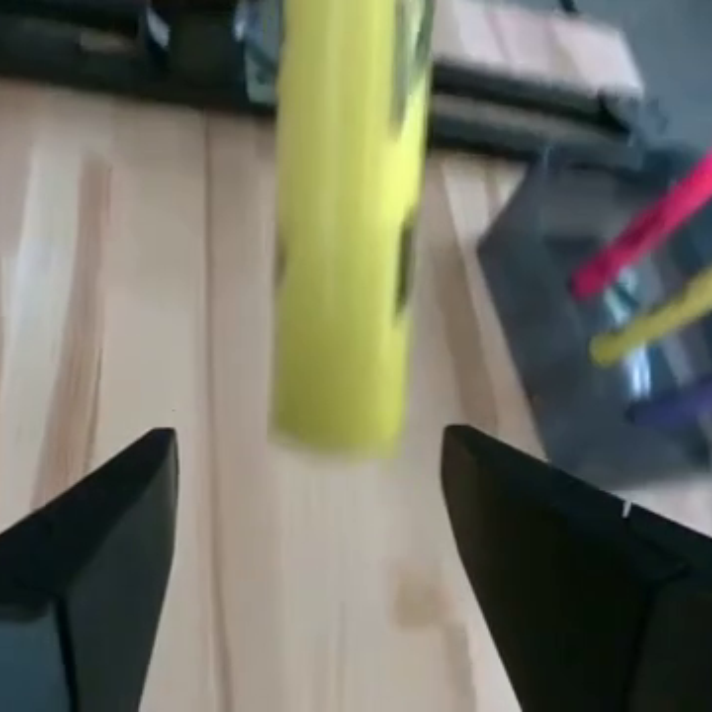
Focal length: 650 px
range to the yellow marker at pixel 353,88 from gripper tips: 6 cm
